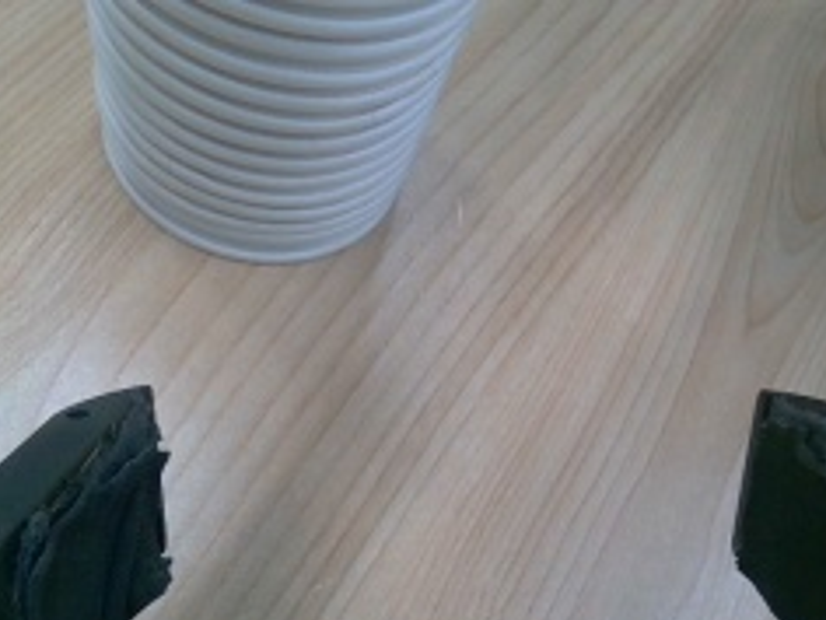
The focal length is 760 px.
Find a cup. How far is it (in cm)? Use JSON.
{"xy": [267, 96], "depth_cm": 12.6}
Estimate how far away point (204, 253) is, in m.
0.169
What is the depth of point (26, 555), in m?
0.062
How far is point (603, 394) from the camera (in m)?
0.181
